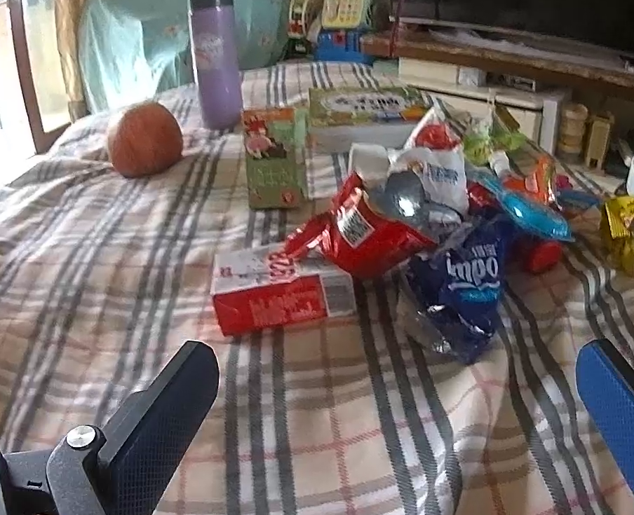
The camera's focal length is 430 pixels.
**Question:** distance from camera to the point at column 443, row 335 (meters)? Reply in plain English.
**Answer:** From the lens, the point at column 443, row 335 is about 0.234 m away.

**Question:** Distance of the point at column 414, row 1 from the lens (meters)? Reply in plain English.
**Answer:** The camera is separated from the point at column 414, row 1 by 1.387 m.

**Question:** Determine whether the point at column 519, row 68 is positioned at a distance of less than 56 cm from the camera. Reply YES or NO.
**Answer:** NO.

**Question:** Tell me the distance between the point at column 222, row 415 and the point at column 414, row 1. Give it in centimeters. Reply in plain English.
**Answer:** The 3D distance between the point at column 222, row 415 and the point at column 414, row 1 comes to 159.4 cm.

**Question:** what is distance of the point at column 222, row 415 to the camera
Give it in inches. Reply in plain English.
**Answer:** The range from the camera to the point at column 222, row 415 is 8.8 in.

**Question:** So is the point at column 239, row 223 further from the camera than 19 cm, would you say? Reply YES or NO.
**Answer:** YES.

